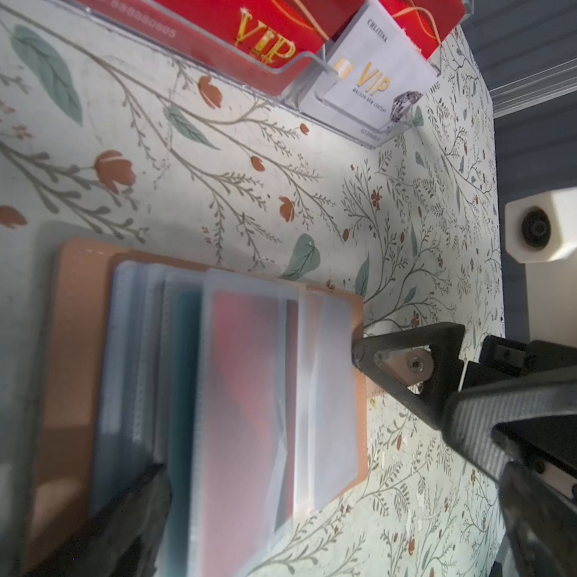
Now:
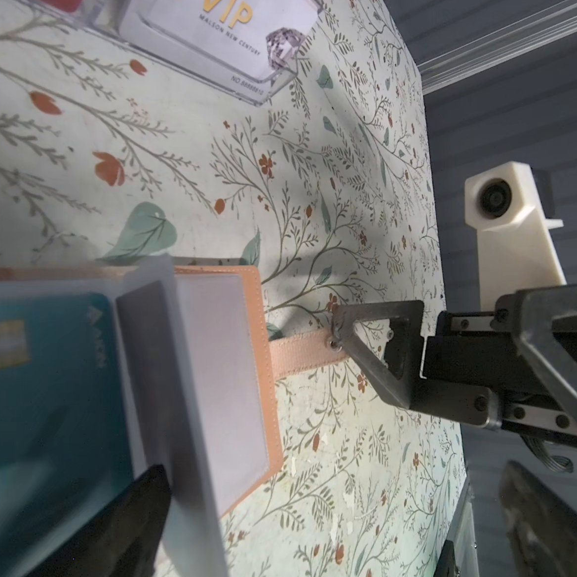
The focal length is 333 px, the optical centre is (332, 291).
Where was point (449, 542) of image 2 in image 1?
[498, 564]
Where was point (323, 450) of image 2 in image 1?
[404, 450]
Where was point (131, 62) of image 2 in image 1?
[301, 126]
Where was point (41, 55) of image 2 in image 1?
[256, 129]
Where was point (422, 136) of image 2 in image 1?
[491, 161]
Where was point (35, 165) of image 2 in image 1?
[251, 209]
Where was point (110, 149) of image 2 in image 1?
[287, 194]
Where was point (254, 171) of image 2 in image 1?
[367, 204]
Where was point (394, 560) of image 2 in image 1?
[451, 566]
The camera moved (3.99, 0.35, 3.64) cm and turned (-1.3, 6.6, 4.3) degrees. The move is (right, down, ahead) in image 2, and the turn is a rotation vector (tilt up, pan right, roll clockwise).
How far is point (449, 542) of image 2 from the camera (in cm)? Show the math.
Match in image 1: (498, 564)
Lens distortion: small, but non-square pixels can throw off triangulation
Depth by eye ≈ 46.6 cm
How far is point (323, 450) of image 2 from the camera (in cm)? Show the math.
Match in image 1: (404, 450)
Lens distortion: small, but non-square pixels can throw off triangulation
Depth by eye ≈ 23.0 cm
